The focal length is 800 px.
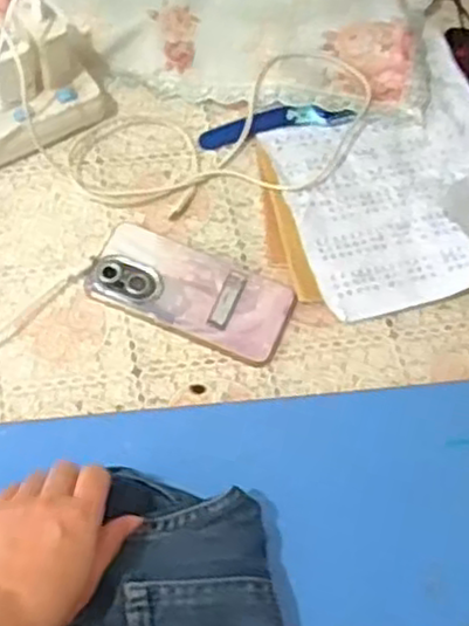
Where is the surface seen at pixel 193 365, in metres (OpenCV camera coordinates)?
(-0.034, 0.043, 0.647)

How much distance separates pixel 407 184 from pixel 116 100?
28.3 cm

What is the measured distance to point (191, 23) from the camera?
769 millimetres

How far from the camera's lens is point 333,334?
26.60 inches

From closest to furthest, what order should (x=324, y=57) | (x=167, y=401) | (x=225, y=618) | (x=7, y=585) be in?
(x=7, y=585)
(x=225, y=618)
(x=167, y=401)
(x=324, y=57)

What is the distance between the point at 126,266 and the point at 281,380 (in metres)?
0.16

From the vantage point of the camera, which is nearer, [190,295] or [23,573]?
[23,573]

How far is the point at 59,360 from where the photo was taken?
2.074 ft

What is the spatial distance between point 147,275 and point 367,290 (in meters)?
0.19

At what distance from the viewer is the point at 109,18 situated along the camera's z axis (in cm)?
75.7

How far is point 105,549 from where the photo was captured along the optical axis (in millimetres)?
469

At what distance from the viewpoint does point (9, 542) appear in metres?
0.43

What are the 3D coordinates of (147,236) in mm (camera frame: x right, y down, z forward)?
(-75, -64, 686)

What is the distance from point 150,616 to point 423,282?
368 millimetres

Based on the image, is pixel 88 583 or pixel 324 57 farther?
pixel 324 57

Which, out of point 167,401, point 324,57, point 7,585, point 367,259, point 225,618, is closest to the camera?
point 7,585

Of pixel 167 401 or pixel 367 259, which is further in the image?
pixel 367 259

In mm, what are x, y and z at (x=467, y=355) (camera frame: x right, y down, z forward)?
(191, 36, 682)

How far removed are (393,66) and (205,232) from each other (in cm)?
25.2

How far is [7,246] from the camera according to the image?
2.223 feet

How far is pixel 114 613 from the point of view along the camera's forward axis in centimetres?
48.0

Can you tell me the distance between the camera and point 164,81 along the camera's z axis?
76.7 centimetres

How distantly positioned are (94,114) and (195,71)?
0.11 meters
